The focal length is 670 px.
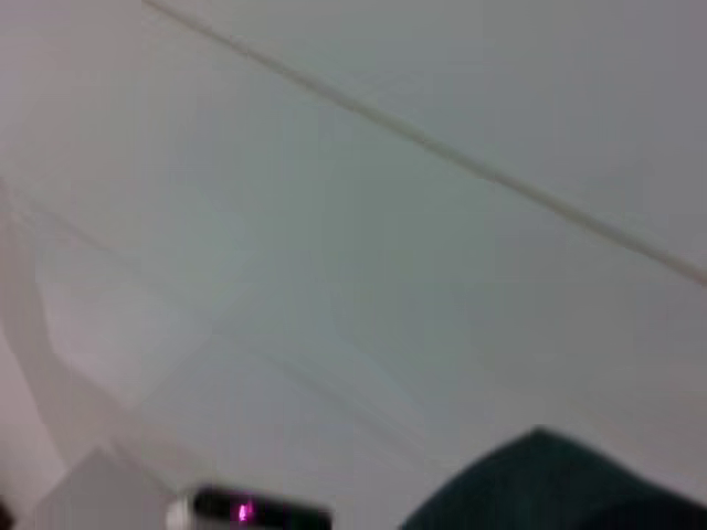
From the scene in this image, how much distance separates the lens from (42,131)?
2.517 ft

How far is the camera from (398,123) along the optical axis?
1.556 feet

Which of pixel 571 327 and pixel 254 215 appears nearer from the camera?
pixel 571 327

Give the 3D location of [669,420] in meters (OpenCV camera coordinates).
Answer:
(0.221, 0.109, 0.483)

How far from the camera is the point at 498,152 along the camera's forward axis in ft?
1.442

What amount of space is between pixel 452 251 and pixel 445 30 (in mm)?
166

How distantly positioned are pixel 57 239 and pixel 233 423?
346 millimetres

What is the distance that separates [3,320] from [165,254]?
0.882 m

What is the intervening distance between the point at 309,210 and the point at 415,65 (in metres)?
0.185

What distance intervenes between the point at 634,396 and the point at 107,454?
1433 millimetres

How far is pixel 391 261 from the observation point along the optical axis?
1.835 ft

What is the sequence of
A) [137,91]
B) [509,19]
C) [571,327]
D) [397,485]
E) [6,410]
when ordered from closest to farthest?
[509,19]
[571,327]
[137,91]
[397,485]
[6,410]

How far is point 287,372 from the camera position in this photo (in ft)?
2.521

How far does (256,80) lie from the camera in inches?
20.79

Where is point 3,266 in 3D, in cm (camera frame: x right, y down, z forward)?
(-59.3, -0.2, 112.3)

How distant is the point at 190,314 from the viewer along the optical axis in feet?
2.705

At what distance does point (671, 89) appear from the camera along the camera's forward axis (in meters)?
0.363

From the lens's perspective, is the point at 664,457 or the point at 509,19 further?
the point at 664,457

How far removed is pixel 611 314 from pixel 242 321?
0.431 meters

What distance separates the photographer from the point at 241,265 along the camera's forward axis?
69.7cm

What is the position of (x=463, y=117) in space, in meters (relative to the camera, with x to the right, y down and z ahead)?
(0.067, -0.099, 0.440)

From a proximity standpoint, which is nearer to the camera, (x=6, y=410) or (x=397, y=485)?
(x=397, y=485)

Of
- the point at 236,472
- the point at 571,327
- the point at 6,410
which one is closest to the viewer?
the point at 571,327
